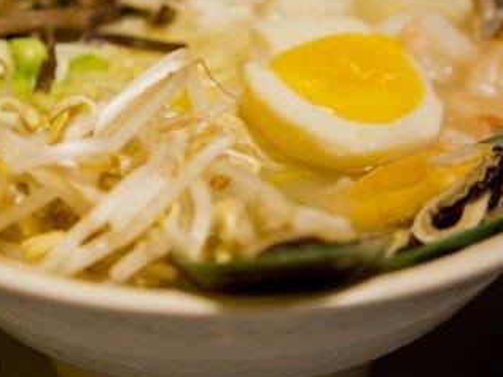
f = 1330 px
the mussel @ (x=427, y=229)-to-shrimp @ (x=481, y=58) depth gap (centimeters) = 8.6
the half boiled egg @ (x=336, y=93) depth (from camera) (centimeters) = 36.4
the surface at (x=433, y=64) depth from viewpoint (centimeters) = 39.3
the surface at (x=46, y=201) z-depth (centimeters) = 30.7
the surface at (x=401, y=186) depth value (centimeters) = 32.7
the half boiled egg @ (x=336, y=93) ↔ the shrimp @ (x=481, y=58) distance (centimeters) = 5.2
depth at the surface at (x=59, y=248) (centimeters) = 29.5
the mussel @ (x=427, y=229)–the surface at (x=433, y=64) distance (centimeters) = 10.3
